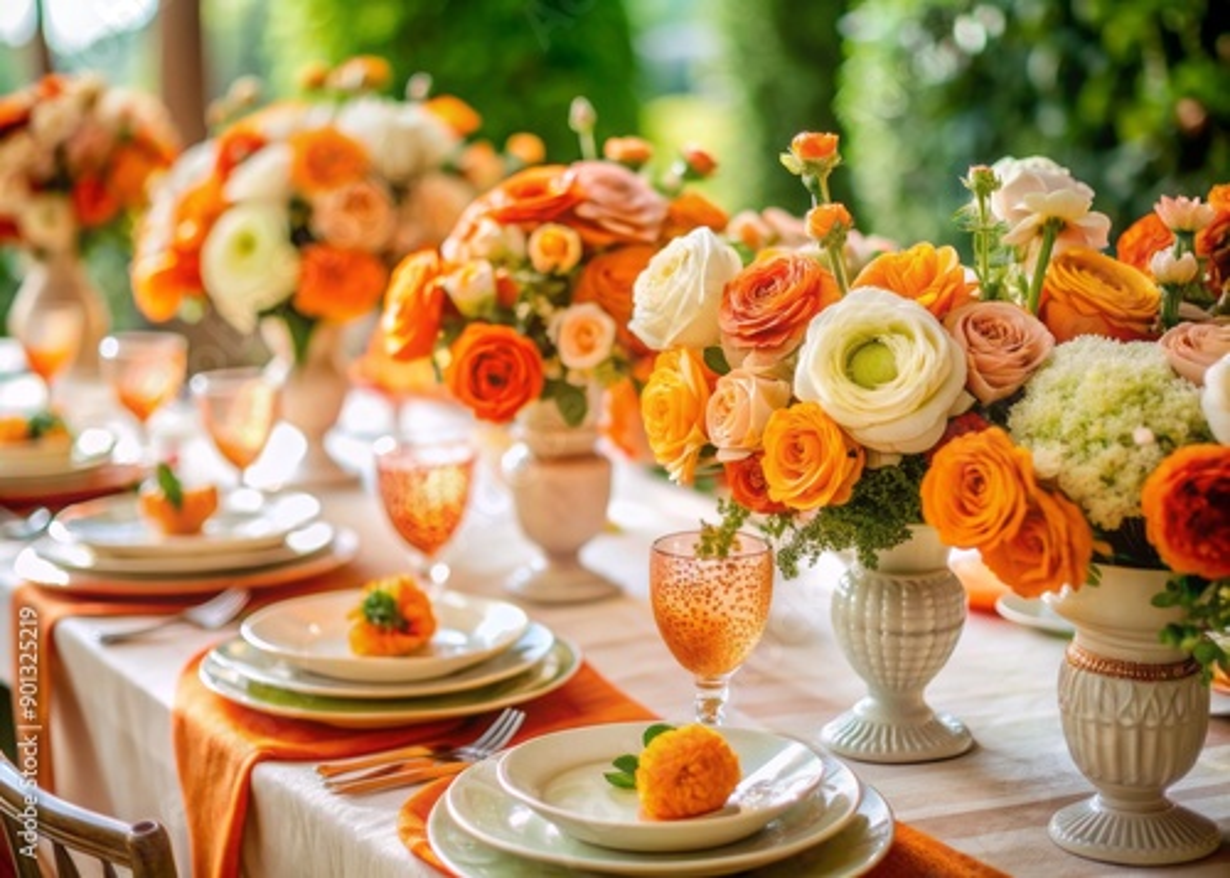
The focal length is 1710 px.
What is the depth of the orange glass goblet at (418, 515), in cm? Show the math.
Opposite edges: (434, 440), (434, 594)
Real size ≈ 15.8 cm
Size in the image = 594 − 440 = 154 px
Distance = focal length × real size ÷ size in the image = 1710 × 15.8 ÷ 154 = 175.4 cm
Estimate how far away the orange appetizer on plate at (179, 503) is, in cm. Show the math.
Opposite edges: (141, 487), (208, 519)
Real size ≈ 8.8 cm
Size in the image = √((208 − 141)² + (519 − 487)²) = 74 px
Distance = focal length × real size ÷ size in the image = 1710 × 8.8 ÷ 74 = 203.4 cm
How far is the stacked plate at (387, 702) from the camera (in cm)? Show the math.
Opposite edges: (196, 678), (580, 661)
Real size ≈ 33.8 cm
Size in the image = √((580 − 196)² + (678 − 661)²) = 384 px
Distance = focal length × real size ÷ size in the image = 1710 × 33.8 ÷ 384 = 150.5 cm
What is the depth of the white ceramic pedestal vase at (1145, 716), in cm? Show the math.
Opposite edges: (1139, 569), (1134, 865)
Real size ≈ 20.3 cm
Size in the image = √((1139 − 1134)² + (865 − 569)²) = 296 px
Distance = focal length × real size ÷ size in the image = 1710 × 20.3 ÷ 296 = 117.3 cm
